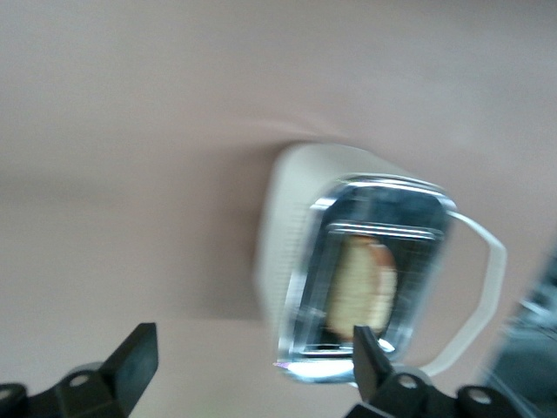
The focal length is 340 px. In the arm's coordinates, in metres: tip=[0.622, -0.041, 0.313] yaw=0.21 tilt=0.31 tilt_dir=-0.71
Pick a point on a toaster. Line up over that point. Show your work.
Toaster: pixel (287, 228)
Spot straight below the gripper: (224, 174)
Error right in the picture ≈ 0.062 m
Error up in the picture ≈ -0.040 m
Picture right, in the arm's axes = (cos(yaw), sin(yaw)) = (cos(0.21), sin(0.21)) = (0.978, 0.208)
Picture up, in the arm's axes = (-sin(yaw), cos(yaw)) = (-0.208, 0.978)
Move = error right × picture right + error up × picture up = 0.062 × (0.978, 0.208) + (-0.040) × (-0.208, 0.978) = (0.069, -0.026) m
Goal = tip + move = (0.622, -0.041) + (0.069, -0.026) = (0.691, -0.067) m
Length of the move = √(0.069² + (-0.026)²) = 0.074 m
Lined up to begin with (within 0.02 m)? 0.074 ≥ 0.02, so no
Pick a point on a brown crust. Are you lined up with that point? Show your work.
Brown crust: pixel (365, 292)
Spot straight below the gripper: (224, 174)
Error right in the picture ≈ 0.116 m
Error up in the picture ≈ -0.073 m
Picture right, in the arm's axes = (cos(yaw), sin(yaw)) = (cos(0.21), sin(0.21)) = (0.978, 0.208)
Picture up, in the arm's axes = (-sin(yaw), cos(yaw)) = (-0.208, 0.978)
Move = error right × picture right + error up × picture up = 0.116 × (0.978, 0.208) + (-0.073) × (-0.208, 0.978) = (0.129, -0.047) m
Goal = tip + move = (0.622, -0.041) + (0.129, -0.047) = (0.751, -0.088) m
Length of the move = √(0.129² + (-0.047)²) = 0.137 m
Lined up (within 0.02 m)? 0.137 ≥ 0.02, so no
